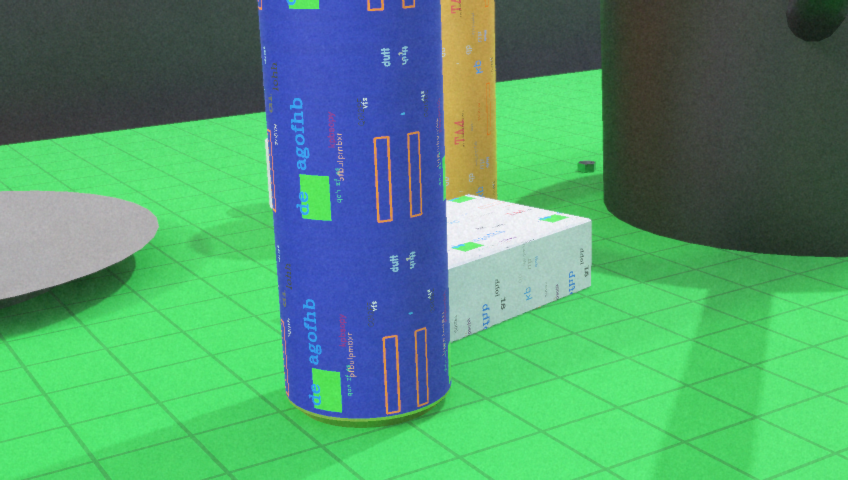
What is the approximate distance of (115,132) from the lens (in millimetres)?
843

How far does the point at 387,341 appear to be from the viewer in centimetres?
34.1

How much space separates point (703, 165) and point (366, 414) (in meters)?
0.23

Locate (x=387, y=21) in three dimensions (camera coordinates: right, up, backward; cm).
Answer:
(-1.0, 6.0, -31.7)

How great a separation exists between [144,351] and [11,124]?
56.3cm

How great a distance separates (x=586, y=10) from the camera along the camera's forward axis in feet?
3.90

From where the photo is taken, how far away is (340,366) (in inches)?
13.51

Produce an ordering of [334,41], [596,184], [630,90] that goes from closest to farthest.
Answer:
[334,41]
[630,90]
[596,184]

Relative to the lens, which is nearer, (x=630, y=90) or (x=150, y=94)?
(x=630, y=90)

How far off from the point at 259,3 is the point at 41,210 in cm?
28.9

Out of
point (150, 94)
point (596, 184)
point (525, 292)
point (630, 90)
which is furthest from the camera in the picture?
point (150, 94)

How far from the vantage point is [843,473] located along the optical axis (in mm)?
315

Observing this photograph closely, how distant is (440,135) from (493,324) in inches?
4.39

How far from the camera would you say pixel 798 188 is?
495 millimetres

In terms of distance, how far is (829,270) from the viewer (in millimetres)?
484

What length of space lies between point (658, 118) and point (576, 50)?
68.6 cm

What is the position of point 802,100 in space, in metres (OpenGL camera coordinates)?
(0.158, 0.058, -0.484)

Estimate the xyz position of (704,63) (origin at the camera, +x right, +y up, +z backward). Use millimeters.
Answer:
(121, 76, -500)

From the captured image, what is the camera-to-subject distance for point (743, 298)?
1.488ft

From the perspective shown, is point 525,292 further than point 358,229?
Yes

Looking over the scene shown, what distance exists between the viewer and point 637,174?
54.7cm

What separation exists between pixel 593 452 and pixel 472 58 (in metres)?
0.26

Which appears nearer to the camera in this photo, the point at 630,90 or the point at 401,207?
the point at 401,207
